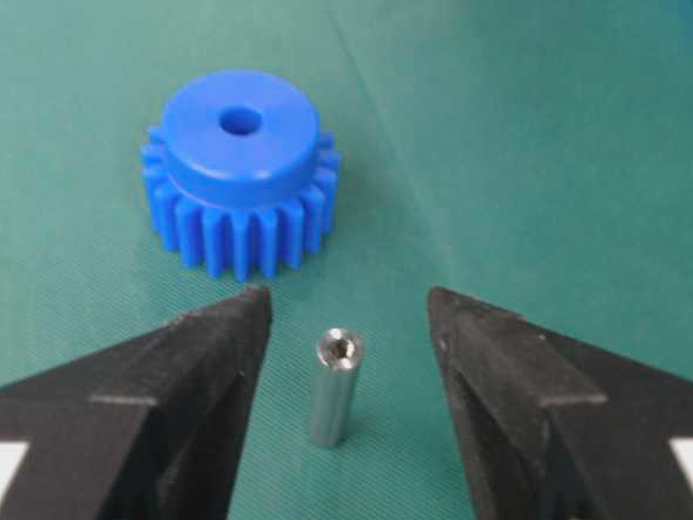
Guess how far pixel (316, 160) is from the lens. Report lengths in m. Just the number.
0.25
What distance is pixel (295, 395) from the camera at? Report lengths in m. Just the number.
0.24
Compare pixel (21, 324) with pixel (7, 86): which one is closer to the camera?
pixel (21, 324)
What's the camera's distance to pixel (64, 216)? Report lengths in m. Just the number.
0.27
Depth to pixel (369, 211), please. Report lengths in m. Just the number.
0.28
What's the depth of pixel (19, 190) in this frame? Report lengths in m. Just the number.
0.27
